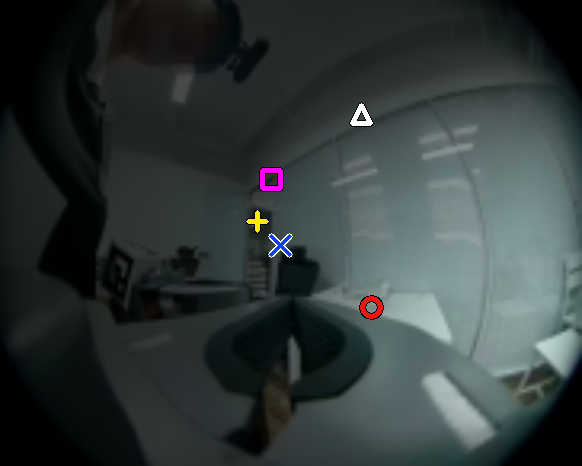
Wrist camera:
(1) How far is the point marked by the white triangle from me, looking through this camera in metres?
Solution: 1.20 m
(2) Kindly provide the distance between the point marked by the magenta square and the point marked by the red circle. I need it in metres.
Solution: 2.30 m
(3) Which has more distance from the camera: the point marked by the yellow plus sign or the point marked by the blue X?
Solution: the point marked by the yellow plus sign
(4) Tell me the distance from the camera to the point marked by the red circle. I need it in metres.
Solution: 0.61 m
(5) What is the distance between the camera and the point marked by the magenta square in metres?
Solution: 2.32 m
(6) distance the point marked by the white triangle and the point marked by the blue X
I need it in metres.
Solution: 1.92 m
